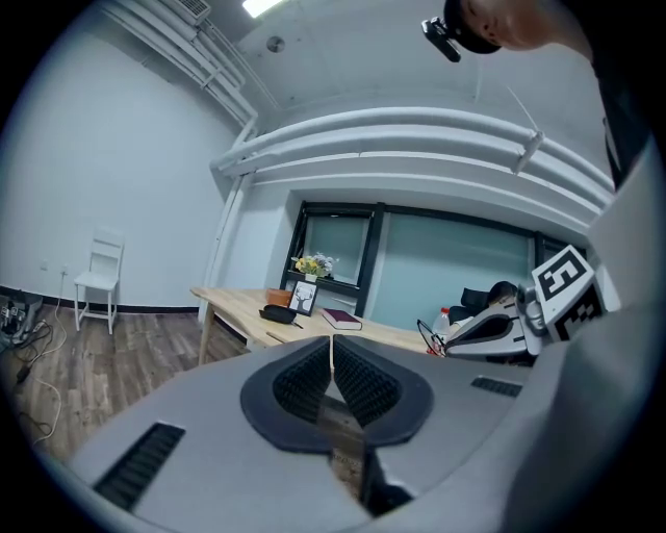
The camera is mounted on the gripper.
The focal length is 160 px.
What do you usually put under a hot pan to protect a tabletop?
A trivet

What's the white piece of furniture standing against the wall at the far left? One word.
Chair

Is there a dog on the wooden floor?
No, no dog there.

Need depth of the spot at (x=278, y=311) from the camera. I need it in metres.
0.76

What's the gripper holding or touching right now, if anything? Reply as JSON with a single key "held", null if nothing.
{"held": null}

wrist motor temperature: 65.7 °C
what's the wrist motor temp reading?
65.7 °C

